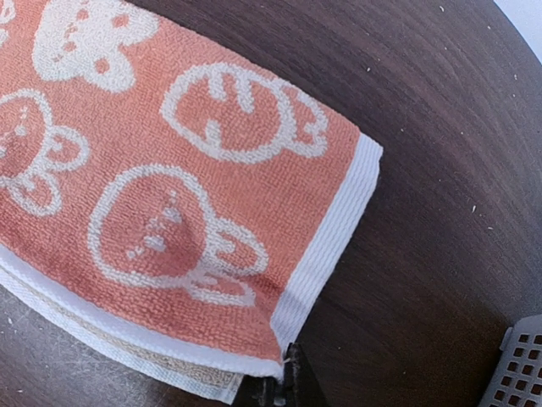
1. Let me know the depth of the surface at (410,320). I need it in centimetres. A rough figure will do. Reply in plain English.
The depth is 13 cm.
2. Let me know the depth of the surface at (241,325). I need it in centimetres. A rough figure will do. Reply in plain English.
The depth is 9 cm.
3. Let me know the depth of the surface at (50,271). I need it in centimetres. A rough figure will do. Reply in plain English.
The depth is 8 cm.
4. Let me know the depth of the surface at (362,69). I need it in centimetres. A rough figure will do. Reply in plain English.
The depth is 14 cm.
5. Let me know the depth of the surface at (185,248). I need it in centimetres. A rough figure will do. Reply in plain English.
The depth is 10 cm.
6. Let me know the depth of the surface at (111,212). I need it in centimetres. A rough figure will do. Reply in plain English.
The depth is 9 cm.
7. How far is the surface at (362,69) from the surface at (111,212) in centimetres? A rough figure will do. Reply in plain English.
Around 14 cm, point to point.
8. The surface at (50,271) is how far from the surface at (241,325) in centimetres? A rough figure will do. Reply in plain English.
Looks like 7 cm.
